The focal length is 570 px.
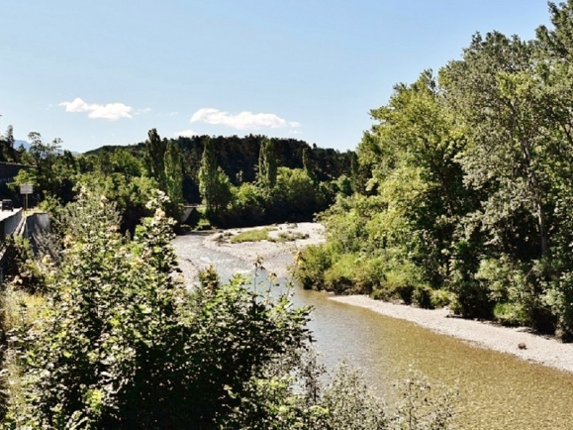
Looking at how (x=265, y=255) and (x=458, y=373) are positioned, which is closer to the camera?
(x=458, y=373)

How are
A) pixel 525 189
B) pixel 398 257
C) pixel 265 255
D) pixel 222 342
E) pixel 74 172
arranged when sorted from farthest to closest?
pixel 74 172 → pixel 265 255 → pixel 398 257 → pixel 525 189 → pixel 222 342

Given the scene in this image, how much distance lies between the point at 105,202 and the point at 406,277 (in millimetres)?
27500

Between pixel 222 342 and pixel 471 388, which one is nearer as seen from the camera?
pixel 222 342

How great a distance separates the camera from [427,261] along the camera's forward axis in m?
32.8

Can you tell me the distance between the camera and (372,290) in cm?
3592

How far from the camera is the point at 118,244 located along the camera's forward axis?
768cm

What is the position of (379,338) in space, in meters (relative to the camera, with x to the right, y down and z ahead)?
(4.10, 5.42, 25.10)

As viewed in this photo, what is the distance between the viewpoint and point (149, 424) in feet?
18.1

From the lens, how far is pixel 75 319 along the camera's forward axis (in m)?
6.36

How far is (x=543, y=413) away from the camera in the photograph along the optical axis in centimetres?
1564

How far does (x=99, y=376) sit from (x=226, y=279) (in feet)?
113

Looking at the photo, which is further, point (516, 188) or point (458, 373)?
point (516, 188)

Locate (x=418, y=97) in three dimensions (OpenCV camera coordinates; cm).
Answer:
(773, -688, 3342)

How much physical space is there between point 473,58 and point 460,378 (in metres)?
21.9

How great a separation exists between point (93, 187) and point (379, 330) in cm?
3084

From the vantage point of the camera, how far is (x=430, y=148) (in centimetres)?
3209

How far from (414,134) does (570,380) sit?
17.3 meters

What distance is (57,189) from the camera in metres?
61.2

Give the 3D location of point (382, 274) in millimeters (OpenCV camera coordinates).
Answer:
(6094, 3798, 36184)

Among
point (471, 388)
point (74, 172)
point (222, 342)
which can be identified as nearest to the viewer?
point (222, 342)

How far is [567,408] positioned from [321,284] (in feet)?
79.5

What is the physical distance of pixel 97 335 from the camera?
6335 mm
